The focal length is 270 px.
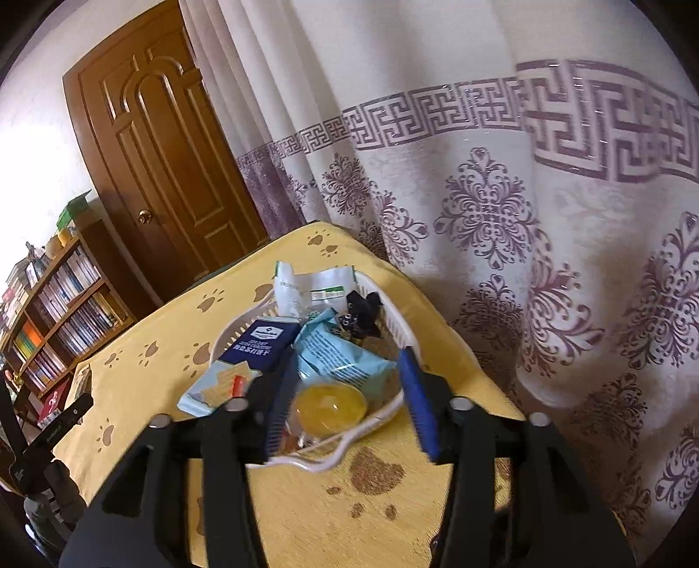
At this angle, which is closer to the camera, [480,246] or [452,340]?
[452,340]

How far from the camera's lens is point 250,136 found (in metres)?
0.809

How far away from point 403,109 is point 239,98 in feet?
2.778

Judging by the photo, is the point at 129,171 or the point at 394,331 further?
the point at 129,171

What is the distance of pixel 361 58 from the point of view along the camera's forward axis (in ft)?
0.595

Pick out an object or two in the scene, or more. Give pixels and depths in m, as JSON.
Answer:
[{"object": "dark blue cracker pack", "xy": [258, 345], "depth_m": 0.211}, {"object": "yellow jelly cup", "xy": [330, 406], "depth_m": 0.144}, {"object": "patterned curtain", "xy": [524, 219], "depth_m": 0.218}, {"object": "white packet", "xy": [323, 291], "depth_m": 0.251}, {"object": "white basket", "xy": [371, 420], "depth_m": 0.136}, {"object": "light blue packet", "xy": [337, 358], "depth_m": 0.178}]

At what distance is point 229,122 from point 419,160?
0.934m

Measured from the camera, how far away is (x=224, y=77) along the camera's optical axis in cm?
66.9

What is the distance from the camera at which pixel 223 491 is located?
0.043m

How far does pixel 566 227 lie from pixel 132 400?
552mm

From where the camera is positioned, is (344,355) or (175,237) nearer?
(344,355)

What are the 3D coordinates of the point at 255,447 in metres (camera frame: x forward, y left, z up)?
(0.064, 0.027, -0.047)

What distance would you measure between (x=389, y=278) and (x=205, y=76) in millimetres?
1092

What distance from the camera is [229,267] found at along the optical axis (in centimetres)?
55.5

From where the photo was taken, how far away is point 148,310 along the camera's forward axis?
1178mm

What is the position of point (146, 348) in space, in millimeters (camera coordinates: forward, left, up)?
(412, 398, -122)

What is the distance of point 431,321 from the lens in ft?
0.849

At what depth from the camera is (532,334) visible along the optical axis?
0.153m
